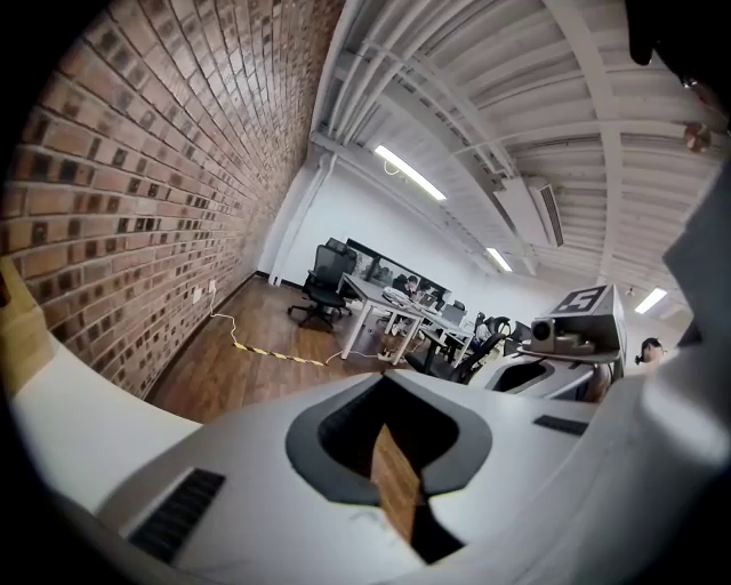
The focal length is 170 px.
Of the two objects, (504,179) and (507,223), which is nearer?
(504,179)

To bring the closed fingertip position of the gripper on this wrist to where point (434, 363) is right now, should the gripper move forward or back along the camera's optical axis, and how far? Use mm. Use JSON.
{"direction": "forward", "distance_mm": 1209}

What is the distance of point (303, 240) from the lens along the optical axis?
279.0 centimetres

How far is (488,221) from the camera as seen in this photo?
9.943ft

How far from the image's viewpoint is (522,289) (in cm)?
373.6

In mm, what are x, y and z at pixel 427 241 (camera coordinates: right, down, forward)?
(1140, -1011, 3840)

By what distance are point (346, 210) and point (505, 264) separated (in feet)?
12.155

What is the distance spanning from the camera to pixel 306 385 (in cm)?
114.4

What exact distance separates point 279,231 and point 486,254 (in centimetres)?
491.5

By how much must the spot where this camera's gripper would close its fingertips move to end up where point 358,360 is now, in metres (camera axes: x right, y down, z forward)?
(-0.229, 0.771, 1.677)

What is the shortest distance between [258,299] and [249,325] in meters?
0.613

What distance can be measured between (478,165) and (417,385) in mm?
2857

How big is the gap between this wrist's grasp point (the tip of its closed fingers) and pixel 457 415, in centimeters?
6.2

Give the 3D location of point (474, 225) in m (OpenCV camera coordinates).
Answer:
(2.204, -1.371, 3.547)

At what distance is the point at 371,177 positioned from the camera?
9.274 feet

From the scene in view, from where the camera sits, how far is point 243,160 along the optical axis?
0.767 meters

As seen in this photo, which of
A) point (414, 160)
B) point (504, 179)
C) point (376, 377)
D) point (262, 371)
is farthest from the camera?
point (414, 160)

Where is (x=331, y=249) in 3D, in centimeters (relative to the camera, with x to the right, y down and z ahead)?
(-66.7, -51.4, 239.6)

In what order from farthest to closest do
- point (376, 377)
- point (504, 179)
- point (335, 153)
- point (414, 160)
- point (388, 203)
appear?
point (388, 203) → point (414, 160) → point (335, 153) → point (504, 179) → point (376, 377)

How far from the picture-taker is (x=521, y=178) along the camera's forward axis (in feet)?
4.680

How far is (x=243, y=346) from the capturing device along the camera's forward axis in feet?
3.744

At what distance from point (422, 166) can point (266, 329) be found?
126.26 inches

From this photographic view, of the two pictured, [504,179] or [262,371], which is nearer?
[262,371]

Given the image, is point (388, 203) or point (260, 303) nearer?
point (260, 303)

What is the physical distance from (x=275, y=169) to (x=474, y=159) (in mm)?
2464

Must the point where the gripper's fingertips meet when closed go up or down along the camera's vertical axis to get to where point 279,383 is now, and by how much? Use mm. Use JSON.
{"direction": "down", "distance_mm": 647}

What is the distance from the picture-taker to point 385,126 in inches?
75.30
